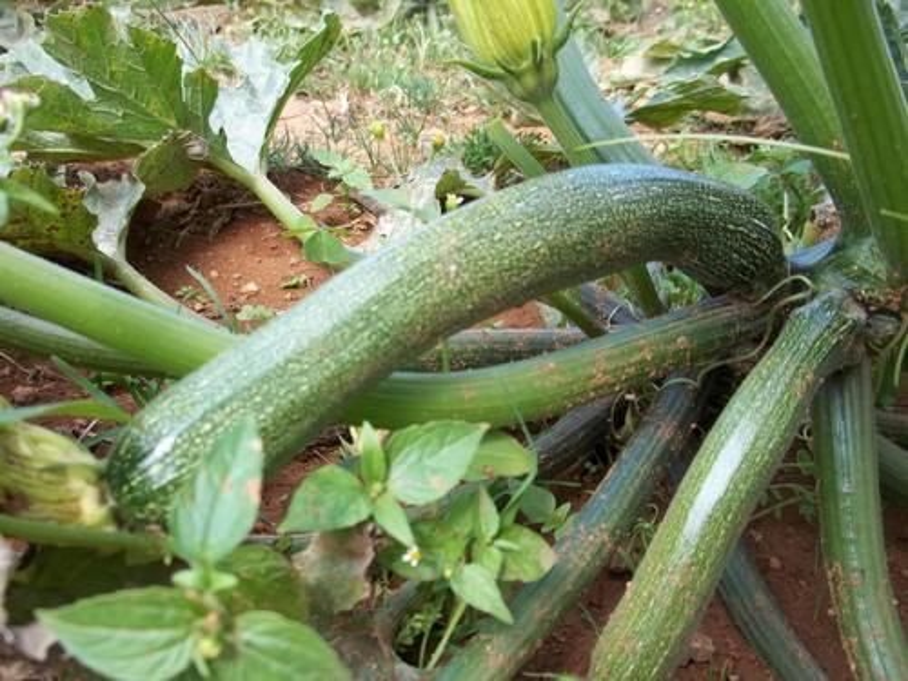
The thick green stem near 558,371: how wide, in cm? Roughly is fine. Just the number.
3
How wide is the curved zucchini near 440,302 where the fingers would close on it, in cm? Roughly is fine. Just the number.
4
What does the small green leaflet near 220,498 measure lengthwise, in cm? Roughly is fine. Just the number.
5
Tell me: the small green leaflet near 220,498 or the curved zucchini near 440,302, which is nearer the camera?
small green leaflet
